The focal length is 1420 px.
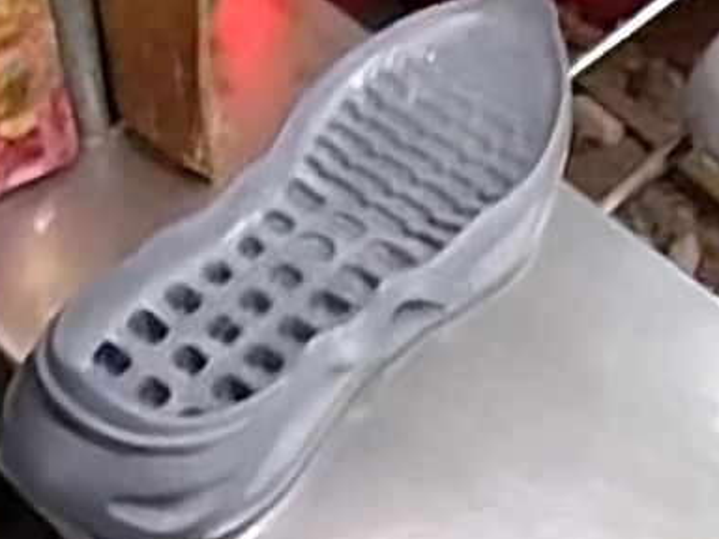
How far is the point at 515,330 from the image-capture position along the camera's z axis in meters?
0.606

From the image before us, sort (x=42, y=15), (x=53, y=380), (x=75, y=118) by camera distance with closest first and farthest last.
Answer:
1. (x=53, y=380)
2. (x=42, y=15)
3. (x=75, y=118)

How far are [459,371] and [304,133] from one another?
12.5cm

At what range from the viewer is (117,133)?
0.665m

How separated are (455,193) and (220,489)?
0.180m

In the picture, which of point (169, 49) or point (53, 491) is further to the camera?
point (169, 49)

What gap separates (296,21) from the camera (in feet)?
2.413

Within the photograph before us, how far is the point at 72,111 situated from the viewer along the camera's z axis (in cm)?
61.8

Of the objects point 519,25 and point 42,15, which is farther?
point 519,25

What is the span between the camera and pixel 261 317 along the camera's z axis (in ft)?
1.856

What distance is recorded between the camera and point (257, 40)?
0.726 m

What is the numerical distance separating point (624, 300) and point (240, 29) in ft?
0.797

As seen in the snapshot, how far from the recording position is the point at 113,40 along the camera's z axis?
1.981 feet

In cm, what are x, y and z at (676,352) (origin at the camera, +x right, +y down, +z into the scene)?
(13.8, 3.6, 61.1)

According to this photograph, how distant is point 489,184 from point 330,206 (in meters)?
0.075

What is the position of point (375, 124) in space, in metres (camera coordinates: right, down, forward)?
(0.007, -0.066, 0.641)

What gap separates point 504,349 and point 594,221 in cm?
8.7

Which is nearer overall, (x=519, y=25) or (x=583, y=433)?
(x=583, y=433)

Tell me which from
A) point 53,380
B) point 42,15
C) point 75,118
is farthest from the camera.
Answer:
point 75,118

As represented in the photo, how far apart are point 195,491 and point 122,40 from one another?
201mm

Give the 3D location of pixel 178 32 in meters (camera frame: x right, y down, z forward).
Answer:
(-0.071, -0.094, 0.563)

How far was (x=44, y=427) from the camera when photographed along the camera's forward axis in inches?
19.88

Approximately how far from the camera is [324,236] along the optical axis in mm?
594
